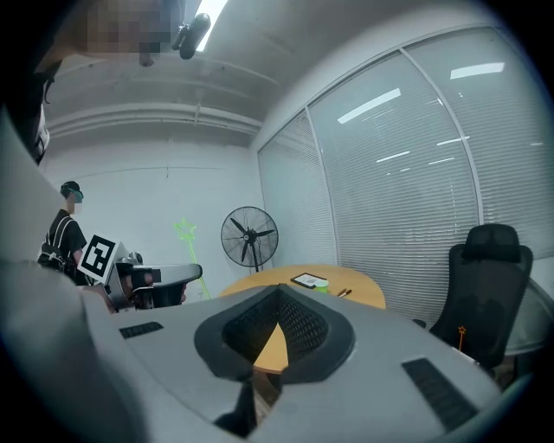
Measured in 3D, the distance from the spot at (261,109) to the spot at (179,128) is 4.5 feet.
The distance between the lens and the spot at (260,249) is 5.6 feet.
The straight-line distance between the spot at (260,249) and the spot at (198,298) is 3.7 feet.
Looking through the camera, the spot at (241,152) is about 6.8 feet away.
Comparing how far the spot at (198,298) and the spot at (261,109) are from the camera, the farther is the spot at (261,109).
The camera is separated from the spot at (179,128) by 5.0 feet.
